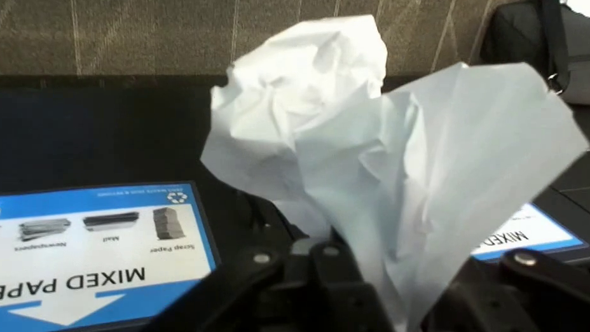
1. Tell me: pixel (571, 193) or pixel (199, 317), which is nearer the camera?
pixel (199, 317)
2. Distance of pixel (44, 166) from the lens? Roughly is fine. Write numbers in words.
five hundred eighty-nine millimetres
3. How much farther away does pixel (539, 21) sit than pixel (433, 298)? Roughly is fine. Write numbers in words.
nine hundred ninety-six millimetres
